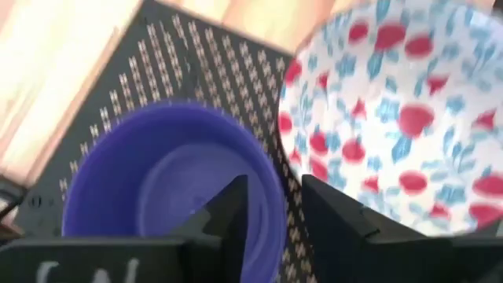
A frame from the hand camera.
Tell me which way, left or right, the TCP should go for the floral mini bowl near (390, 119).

right

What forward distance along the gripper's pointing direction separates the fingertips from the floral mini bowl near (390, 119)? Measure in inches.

2.1 inches

